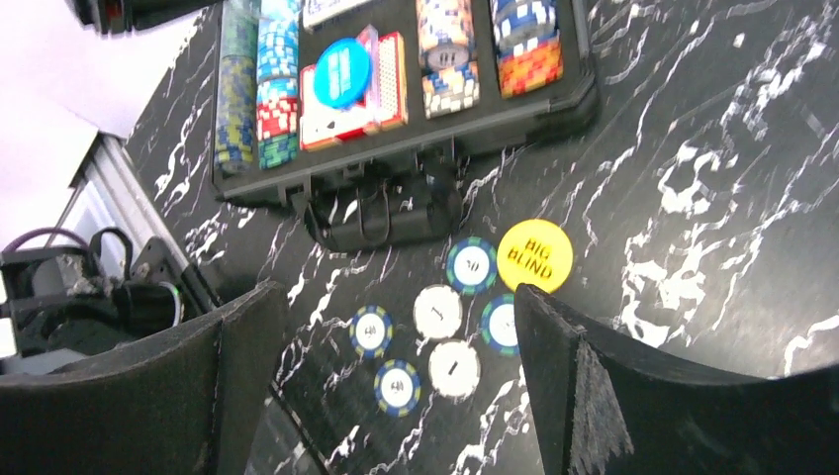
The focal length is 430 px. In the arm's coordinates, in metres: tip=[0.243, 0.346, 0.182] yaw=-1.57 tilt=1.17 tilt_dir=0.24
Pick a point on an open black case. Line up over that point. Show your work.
Open black case: pixel (514, 114)
Spot straight below the gripper: (526, 316)
Gap right in the picture: about 0.017 m (as if seen from straight overhead; perspective puts the point's pixel left of the landing spot)
Gap up in the picture: about 0.117 m
Picture right, in the arm's axes = (cos(yaw), sin(yaw)) = (cos(-1.57), sin(-1.57)) = (0.001, -1.000)
Picture up, in the arm's axes = (-sin(yaw), cos(yaw)) = (1.000, 0.001)
Move = gap right * picture right + gap up * picture up = 0.017 * (0.001, -1.000) + 0.117 * (1.000, 0.001) = (0.117, -0.017) m
Goal = tip + move = (0.243, 0.346) + (0.117, -0.017) = (0.360, 0.329) m
Distance to move = sqrt(0.117^2 + (-0.017)^2) = 0.118 m
Already lined up (within 0.02 m)? 0.118 >= 0.02, so no
